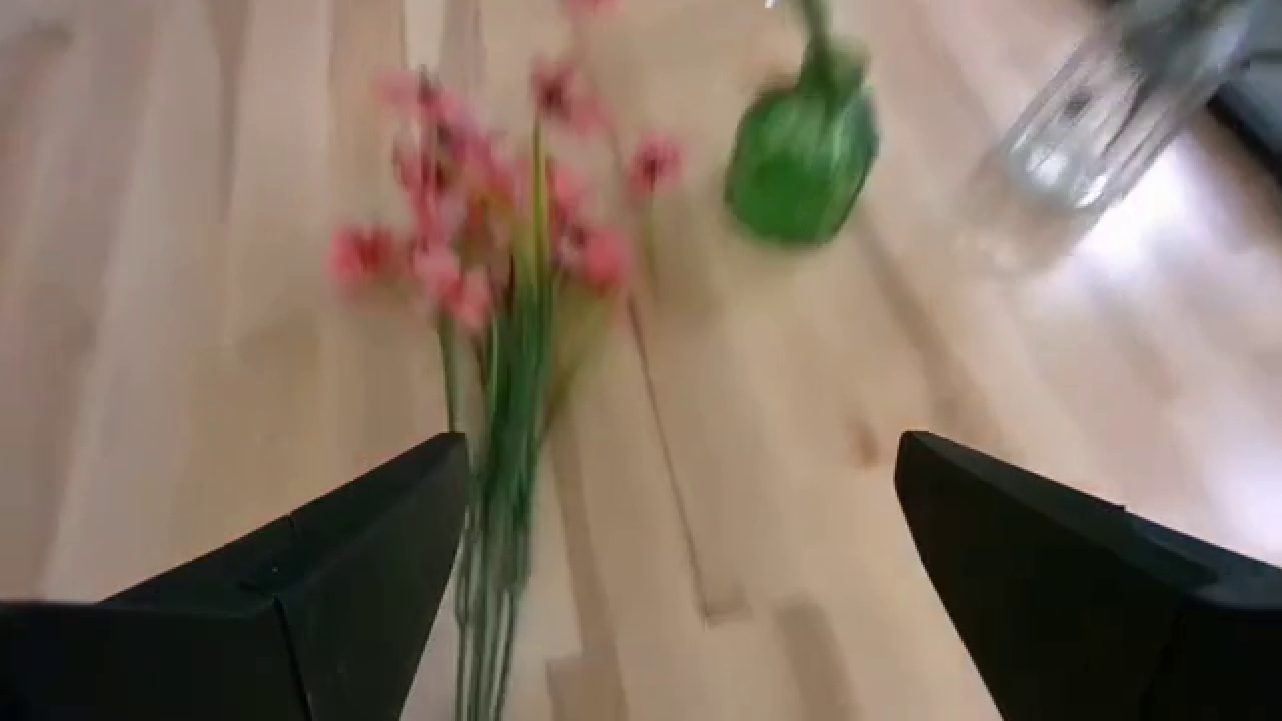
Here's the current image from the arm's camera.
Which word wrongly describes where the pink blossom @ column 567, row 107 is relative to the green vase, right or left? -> right
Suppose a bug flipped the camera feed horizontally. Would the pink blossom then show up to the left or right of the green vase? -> right
